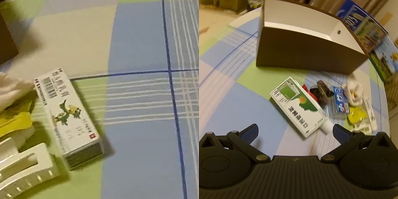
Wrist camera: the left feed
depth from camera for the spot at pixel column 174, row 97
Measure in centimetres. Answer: 30.6
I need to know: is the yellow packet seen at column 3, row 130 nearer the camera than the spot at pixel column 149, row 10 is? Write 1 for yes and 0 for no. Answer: 1
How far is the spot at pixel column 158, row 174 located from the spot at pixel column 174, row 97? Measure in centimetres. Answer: 9.8
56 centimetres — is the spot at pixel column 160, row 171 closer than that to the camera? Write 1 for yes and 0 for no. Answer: 1
